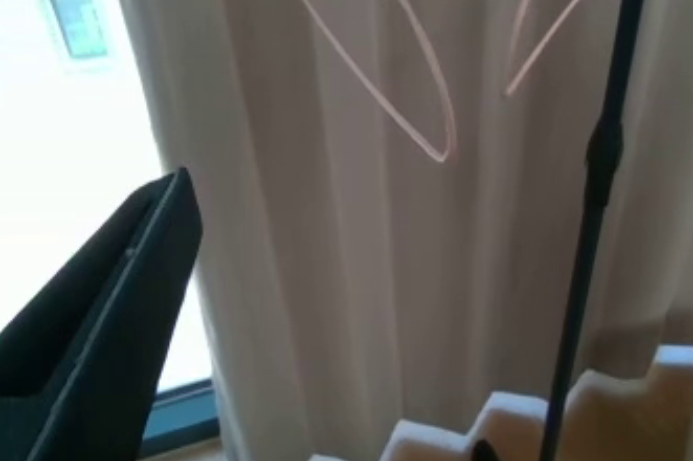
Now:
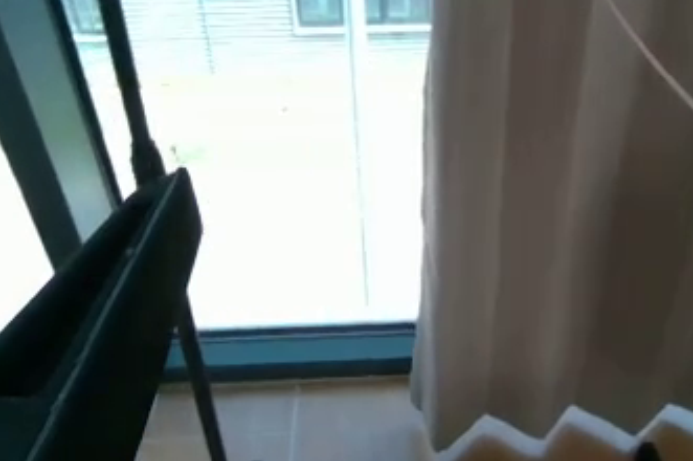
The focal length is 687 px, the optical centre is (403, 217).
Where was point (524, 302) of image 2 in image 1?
[320, 338]
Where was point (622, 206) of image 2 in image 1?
[397, 220]
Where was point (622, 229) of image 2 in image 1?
[403, 242]
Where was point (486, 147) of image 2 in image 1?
[228, 194]
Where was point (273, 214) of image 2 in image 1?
[17, 300]
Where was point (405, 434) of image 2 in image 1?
out of view
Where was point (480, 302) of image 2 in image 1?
[271, 352]
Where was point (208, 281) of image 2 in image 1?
out of view
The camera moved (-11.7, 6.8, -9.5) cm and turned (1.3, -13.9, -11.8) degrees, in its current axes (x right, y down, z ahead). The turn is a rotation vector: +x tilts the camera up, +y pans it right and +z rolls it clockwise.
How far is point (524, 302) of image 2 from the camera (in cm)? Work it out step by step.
Match in image 1: (320, 338)
Lens distortion: small
Corrected for the turn = (320, 338) rotated by (-1.3, 13.9, 11.8) degrees = (462, 351)
Shift in x = 462 - 524 = -62 px
Pixels from centre = 462 - 403 = 59 px
Depth = (focal length · move right - pixels from centre · move ahead) / shift = (687 · (-11.7) - 59 · (-9.5)) / (-62) = (-8037.9 - (-560.5)) / (-62) = -7477.4 / (-62) = 120.6 cm
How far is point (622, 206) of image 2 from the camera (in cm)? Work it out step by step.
Match in image 1: (397, 220)
Lens distortion: small
Corrected for the turn = (397, 220) rotated by (-1.3, 13.9, 11.8) degrees = (563, 252)
Shift in x = 563 - 622 = -59 px
Pixels from centre = 563 - 403 = 160 px
Depth = (focal length · move right - pixels from centre · move ahead) / shift = (687 · (-11.7) - 160 · (-9.5)) / (-59) = (-8037.9 - (-1520)) / (-59) = -6517.9 / (-59) = 110.5 cm
